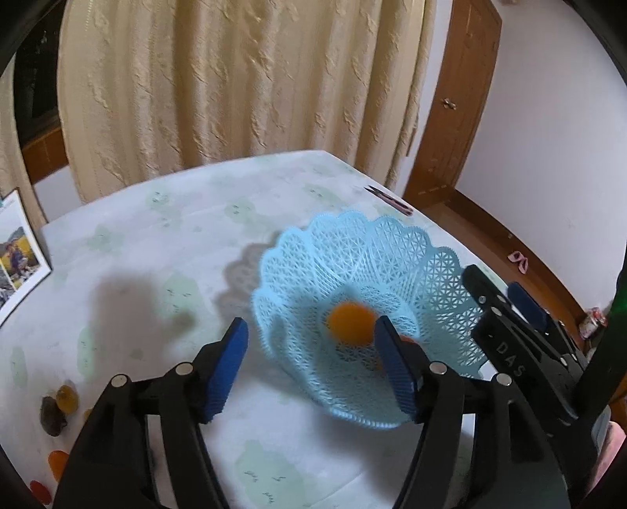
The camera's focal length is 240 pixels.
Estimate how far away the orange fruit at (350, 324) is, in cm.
21.3
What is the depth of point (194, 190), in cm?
35.3
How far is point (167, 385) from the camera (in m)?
0.061
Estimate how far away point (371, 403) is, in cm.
14.0
